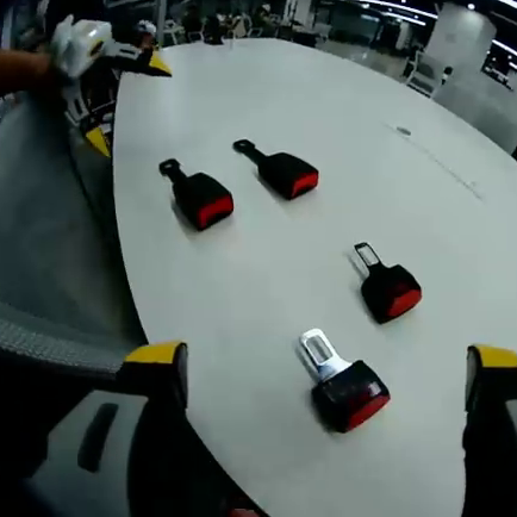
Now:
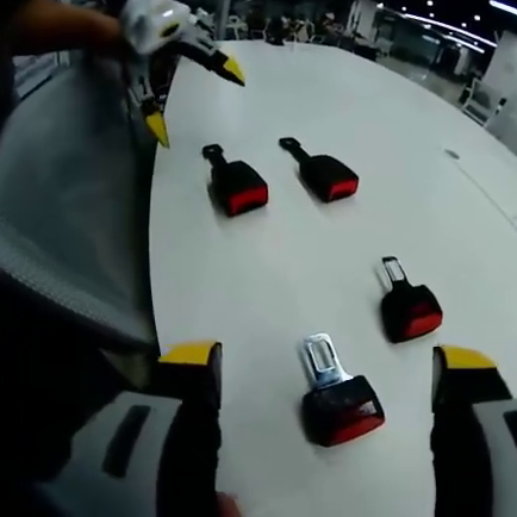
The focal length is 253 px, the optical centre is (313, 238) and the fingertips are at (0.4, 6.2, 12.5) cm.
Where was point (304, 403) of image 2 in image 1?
[314, 397]
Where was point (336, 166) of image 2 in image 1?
[294, 162]
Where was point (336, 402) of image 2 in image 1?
[345, 392]
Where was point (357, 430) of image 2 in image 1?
[368, 412]
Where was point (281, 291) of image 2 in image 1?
[264, 293]
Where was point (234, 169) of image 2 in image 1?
[195, 183]
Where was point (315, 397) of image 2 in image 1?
[323, 390]
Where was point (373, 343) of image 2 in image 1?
[361, 326]
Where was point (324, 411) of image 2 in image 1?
[336, 402]
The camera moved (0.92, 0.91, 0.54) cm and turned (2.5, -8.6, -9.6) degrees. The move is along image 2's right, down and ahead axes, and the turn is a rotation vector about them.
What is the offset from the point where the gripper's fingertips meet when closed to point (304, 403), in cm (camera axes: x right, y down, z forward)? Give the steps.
In image 1: (314, 397)
Lens distortion: too large to triangulate
Estimated depth ≈ 15.8 cm
Right of the camera ≈ -0.7 cm
Down from the camera ≈ 12.2 cm
From the fingertips = (right, down, depth) − fingertips = (-0.7, 12.2, 15.8) − (0.4, 6.2, 12.5) = (-1.1, 6.0, 3.3) cm
Between the fingers? no
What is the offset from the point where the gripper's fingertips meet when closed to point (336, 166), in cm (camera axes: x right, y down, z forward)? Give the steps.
In image 1: (294, 162)
Lens distortion: small
With the camera's turn undone = (294, 162) rotated by (-2.5, 8.6, 9.6) degrees = (344, 175)
Disparity in y = 175 − 166 = 9 px, too small to triangulate
Estimated depth ≈ 31.7 cm
Right of the camera ≈ 2.9 cm
Down from the camera ≈ -9.3 cm
From the fingertips = (right, down, depth) − fingertips = (2.9, -9.3, 31.7) − (0.4, 6.2, 12.5) = (2.5, -15.5, 19.2) cm
Between the fingers? no
